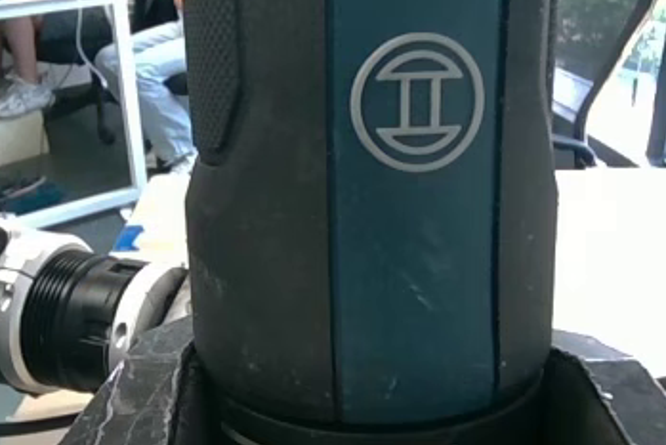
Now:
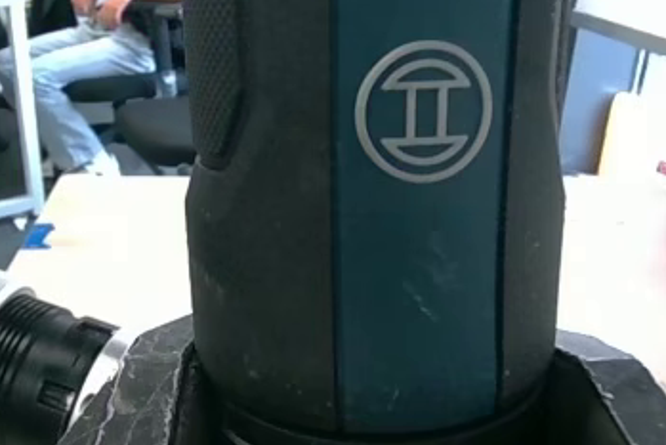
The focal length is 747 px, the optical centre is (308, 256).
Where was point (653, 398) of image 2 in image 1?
on the gripper
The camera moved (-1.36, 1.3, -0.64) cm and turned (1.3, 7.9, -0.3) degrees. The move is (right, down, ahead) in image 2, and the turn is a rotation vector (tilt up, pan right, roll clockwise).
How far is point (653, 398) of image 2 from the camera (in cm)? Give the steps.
Match in image 1: it moves with the camera, so can't triangulate
Depth ~ 7.0 cm
